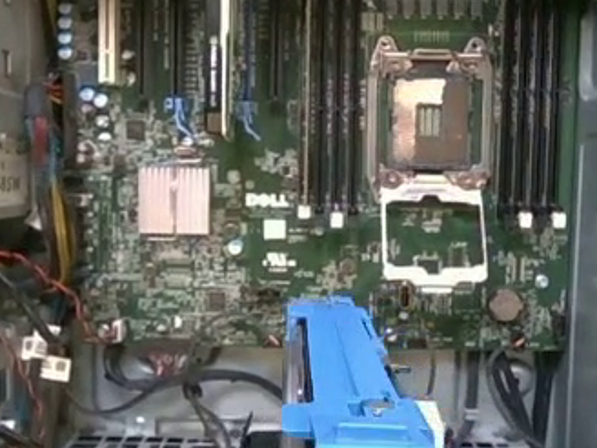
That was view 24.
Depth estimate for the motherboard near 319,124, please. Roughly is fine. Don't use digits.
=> four hundred fifty millimetres
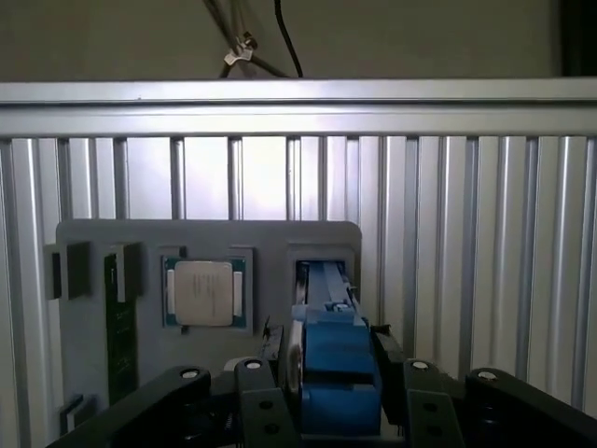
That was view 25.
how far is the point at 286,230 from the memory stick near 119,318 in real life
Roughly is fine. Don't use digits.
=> one hundred nineteen millimetres
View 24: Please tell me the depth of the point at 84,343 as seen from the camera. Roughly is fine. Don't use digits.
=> four hundred sixty-seven millimetres
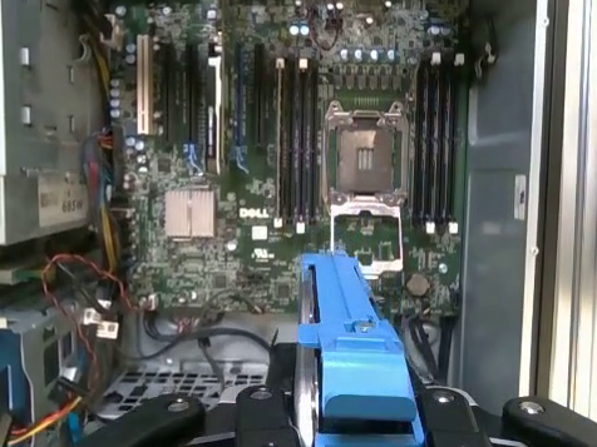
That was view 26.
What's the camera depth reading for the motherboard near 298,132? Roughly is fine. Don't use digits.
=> four hundred forty-six millimetres
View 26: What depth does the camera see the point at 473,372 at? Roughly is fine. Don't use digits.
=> four hundred thirty-four millimetres
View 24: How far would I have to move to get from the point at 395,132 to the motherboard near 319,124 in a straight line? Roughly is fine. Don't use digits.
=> forty-eight millimetres
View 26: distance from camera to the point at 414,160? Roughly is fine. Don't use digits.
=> four hundred fifty-one millimetres
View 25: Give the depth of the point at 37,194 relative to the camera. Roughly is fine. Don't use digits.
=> two hundred fifty-two millimetres
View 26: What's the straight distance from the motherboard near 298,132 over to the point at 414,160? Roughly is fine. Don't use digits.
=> one hundred eight millimetres
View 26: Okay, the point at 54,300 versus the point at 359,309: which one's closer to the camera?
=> the point at 359,309
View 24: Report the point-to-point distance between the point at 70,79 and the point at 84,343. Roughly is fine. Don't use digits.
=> one hundred sixty-nine millimetres
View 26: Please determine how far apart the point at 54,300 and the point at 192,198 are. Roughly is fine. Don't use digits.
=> one hundred forty-two millimetres
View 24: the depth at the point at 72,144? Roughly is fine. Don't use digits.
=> four hundred forty-five millimetres
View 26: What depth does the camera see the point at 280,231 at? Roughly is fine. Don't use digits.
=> four hundred fifty-seven millimetres
